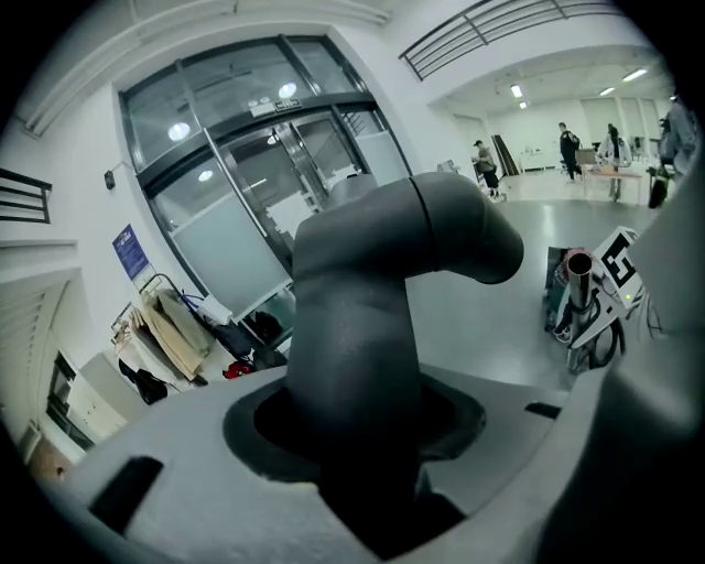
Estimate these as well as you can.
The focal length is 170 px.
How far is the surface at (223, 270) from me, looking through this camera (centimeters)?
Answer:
Approximately 160.9 centimeters.
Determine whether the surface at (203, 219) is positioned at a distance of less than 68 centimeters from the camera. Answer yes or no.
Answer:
no
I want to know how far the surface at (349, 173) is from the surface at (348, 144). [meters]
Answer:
Best guess: 0.467 meters.
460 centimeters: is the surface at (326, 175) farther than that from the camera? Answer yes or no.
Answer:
no
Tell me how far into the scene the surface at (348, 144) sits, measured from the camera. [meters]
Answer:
It's 2.038 meters away.
